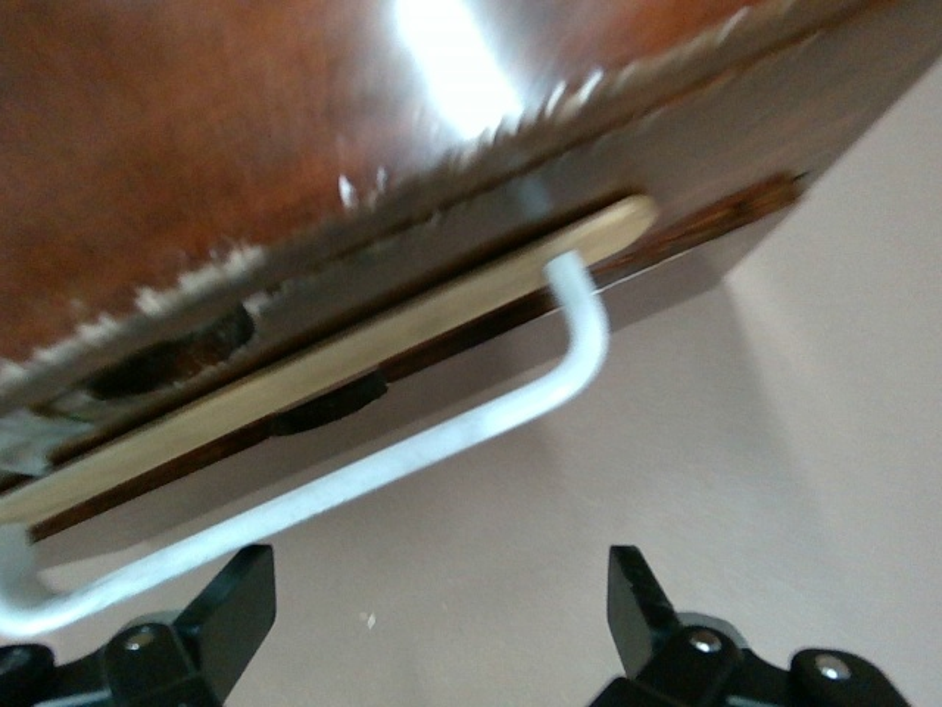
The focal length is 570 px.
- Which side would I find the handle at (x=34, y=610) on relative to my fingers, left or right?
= left
